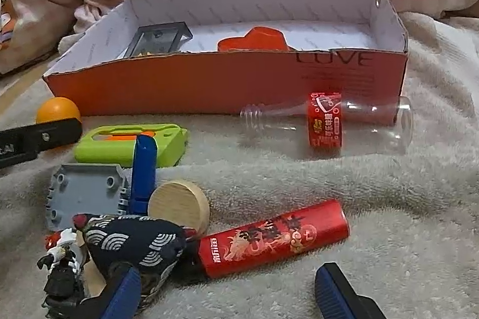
Operator: Give an estimate of the overall length of the red label at pixel (x=324, y=106).
A) 1 centimeter B) 3 centimeters
Robot: B) 3 centimeters
Operator: Distance of the red label at pixel (x=324, y=106) from the lens?
A) 2 centimeters B) 15 centimeters C) 4 centimeters D) 7 centimeters
Robot: B) 15 centimeters
